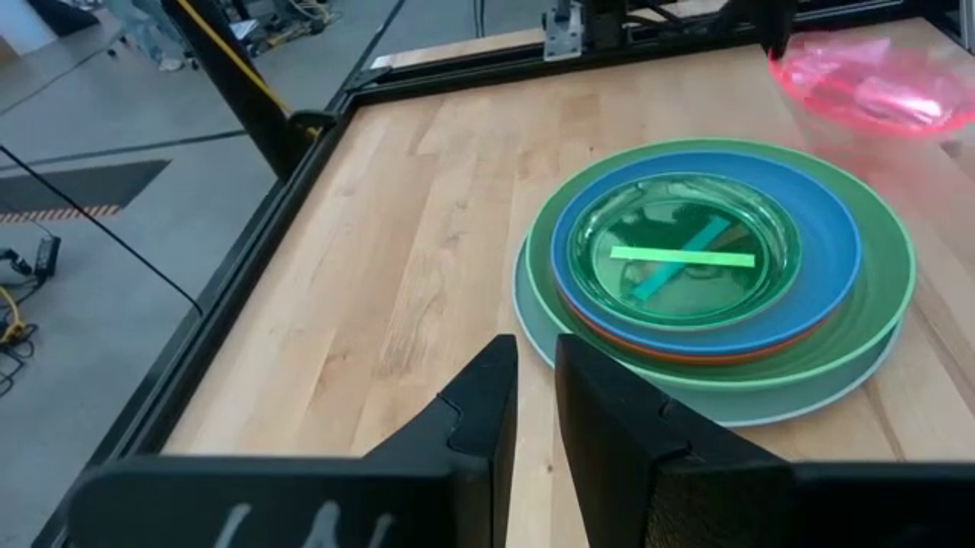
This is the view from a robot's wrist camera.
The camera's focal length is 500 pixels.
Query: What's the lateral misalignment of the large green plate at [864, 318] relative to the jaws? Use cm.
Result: 21.0 cm to the right
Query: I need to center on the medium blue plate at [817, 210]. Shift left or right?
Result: right
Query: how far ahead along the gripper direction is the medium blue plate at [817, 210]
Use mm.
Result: roughly 238 mm
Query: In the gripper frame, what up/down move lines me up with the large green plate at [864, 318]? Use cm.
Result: 6.6 cm down
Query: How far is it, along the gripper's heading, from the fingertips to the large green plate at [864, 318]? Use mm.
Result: roughly 168 mm
